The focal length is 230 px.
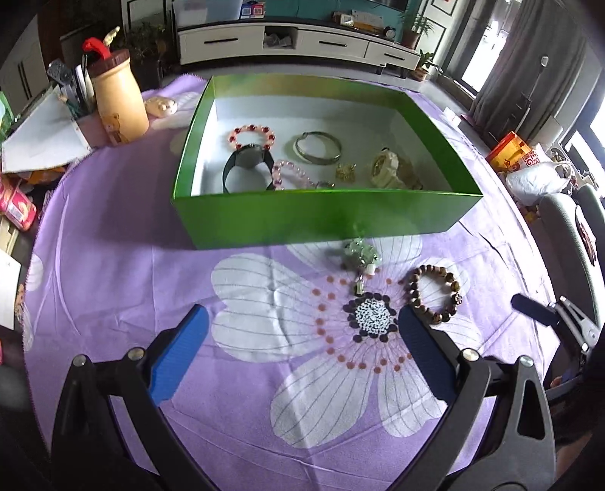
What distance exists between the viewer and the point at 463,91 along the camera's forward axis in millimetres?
1742

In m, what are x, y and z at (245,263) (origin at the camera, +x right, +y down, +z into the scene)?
(-0.048, 0.020, 0.194)

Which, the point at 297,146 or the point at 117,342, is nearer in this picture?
the point at 117,342

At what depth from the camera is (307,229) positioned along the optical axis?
0.190m

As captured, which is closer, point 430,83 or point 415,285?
point 415,285

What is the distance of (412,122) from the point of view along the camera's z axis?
0.274 meters

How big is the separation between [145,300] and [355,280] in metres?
0.187

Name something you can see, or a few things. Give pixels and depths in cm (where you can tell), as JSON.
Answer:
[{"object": "green box", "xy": [321, 222], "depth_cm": 18.3}, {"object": "cream watch", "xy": [391, 169], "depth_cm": 22.6}, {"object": "purple flowered cloth", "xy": [114, 271], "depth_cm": 16.5}, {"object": "black watch", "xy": [248, 165], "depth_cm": 24.0}, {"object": "silver bangle", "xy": [318, 147]}, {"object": "pink bead strand", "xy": [291, 175]}]

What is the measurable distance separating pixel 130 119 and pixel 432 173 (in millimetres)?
416

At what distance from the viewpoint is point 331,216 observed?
17.7cm

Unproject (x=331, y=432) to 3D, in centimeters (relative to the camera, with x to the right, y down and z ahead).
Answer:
(2.3, 15.1, 13.4)

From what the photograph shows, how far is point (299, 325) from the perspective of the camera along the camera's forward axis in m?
0.176

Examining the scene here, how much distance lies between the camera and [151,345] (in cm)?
6.9

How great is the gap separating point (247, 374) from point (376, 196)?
0.536 feet

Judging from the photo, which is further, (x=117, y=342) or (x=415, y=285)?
(x=415, y=285)

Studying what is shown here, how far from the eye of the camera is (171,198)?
0.129m

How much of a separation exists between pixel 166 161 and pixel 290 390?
27.7 centimetres

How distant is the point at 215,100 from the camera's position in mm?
253
